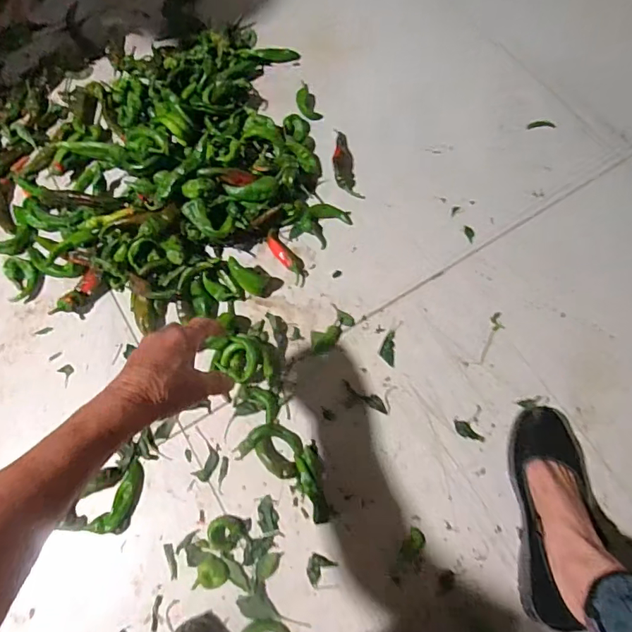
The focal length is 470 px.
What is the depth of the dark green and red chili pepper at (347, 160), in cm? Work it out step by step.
Edges: (336, 131), (354, 196)
Actual span ≈ 11.1 cm
Span in pixels = √((354 − 336)² + (196 − 131)²) = 67 px
Depth = focal length × actual span / span in pixels = 470 × 11.1 / 67 = 77.9 cm
